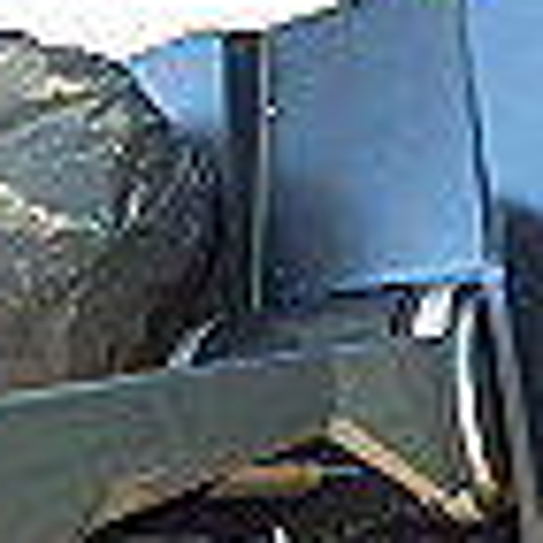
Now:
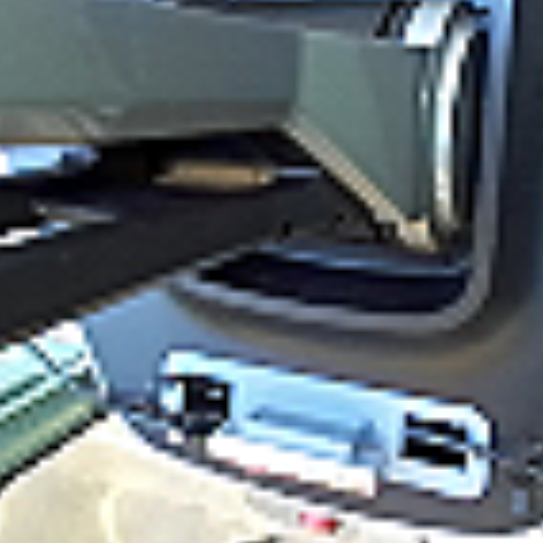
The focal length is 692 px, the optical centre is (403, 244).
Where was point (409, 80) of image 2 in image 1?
[425, 366]
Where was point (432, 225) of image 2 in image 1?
[475, 495]
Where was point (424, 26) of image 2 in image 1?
[431, 317]
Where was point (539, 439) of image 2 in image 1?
out of view
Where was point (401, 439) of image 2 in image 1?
out of view
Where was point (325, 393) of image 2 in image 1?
out of view
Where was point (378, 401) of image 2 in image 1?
out of view
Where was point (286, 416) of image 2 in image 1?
out of view
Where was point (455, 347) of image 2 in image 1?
out of view
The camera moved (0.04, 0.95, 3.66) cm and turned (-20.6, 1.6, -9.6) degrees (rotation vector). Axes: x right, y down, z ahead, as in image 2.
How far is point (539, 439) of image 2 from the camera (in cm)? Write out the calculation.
Same point in image 1: out of view, so can't triangulate
Estimated depth ≈ 39.1 cm
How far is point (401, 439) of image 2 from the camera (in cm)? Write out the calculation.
Same point in image 1: out of view, so can't triangulate
Estimated depth ≈ 41.4 cm
